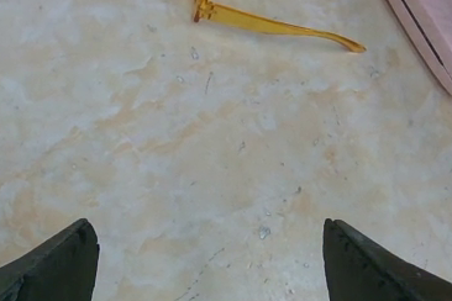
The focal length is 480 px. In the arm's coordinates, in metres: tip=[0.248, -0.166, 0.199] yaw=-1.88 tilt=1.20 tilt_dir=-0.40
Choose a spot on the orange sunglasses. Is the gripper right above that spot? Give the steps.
Orange sunglasses: pixel (276, 25)
Spot straight below the gripper: (155, 286)
Gap right in the picture ≈ 0.080 m
Gap up in the picture ≈ 0.188 m
Picture right, in the arm's axes = (cos(yaw), sin(yaw)) = (cos(-1.88), sin(-1.88)) = (-0.304, -0.953)
Picture up, in the arm's axes = (-sin(yaw), cos(yaw)) = (0.953, -0.304)
Move = gap right × picture right + gap up × picture up = 0.080 × (-0.304, -0.953) + 0.188 × (0.953, -0.304) = (0.155, -0.133) m
Target = tip + move = (0.248, -0.166) + (0.155, -0.133) = (0.403, -0.299) m
Length of the move = √(0.155² + (-0.133)²) = 0.204 m
Lined up (within 0.02 m)? 0.204 ≥ 0.02, so no
